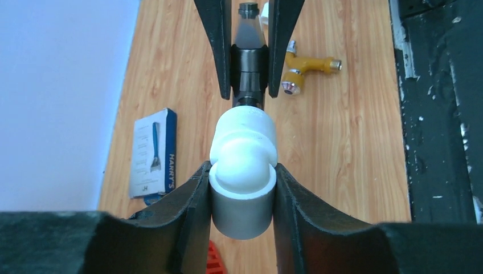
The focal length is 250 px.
Imagine a barrier running down the left edge of the frame. Which would be nearer to it sideways, the small brass fitting at (x=327, y=65) or the white fitting at (x=244, y=156)?
the white fitting
Which way would a fan aimed from the small brass fitting at (x=327, y=65) at the white fitting at (x=244, y=156) push the air, left or right as seen by the camera?
left
Would a stick that only spans the distance from the camera to the white fitting at (x=244, y=156) be long enough to touch the small brass fitting at (x=327, y=65) from the camera?
no
